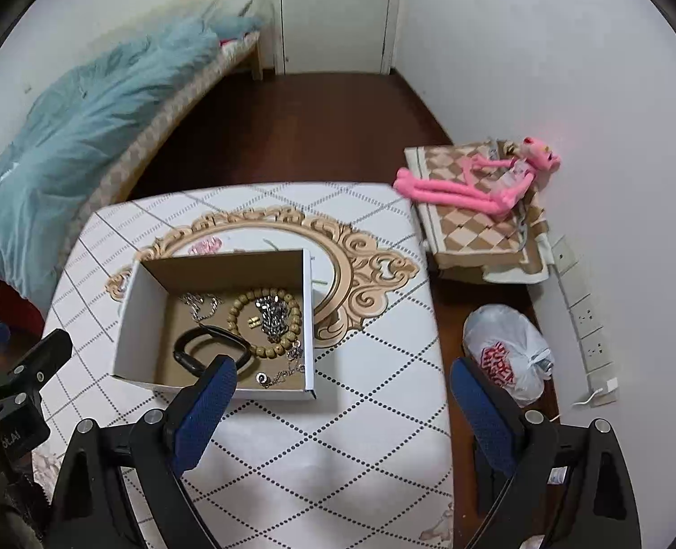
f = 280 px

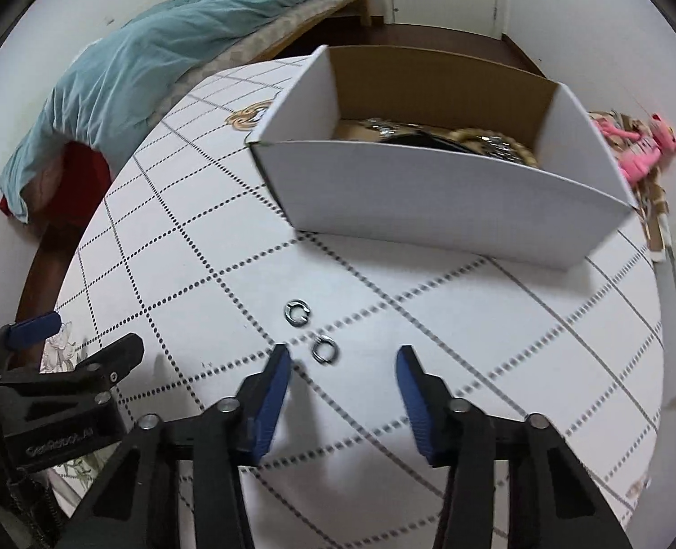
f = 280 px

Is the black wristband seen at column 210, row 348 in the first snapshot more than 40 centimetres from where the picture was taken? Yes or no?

No

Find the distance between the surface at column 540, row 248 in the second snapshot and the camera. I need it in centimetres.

12.2 centimetres, roughly.

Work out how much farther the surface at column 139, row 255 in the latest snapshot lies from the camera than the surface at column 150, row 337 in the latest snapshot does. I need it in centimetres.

The surface at column 139, row 255 in the latest snapshot is farther by 3.1 centimetres.

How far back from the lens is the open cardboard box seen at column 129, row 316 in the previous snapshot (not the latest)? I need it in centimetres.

20.7 centimetres or so.

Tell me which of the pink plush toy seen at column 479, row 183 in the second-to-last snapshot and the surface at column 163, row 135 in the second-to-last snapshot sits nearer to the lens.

Should be the surface at column 163, row 135 in the second-to-last snapshot.

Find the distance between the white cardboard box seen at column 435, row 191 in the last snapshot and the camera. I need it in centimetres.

Its depth is about 10.9 centimetres.

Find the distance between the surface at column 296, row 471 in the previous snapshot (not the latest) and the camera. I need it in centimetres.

20.1 centimetres from the camera.

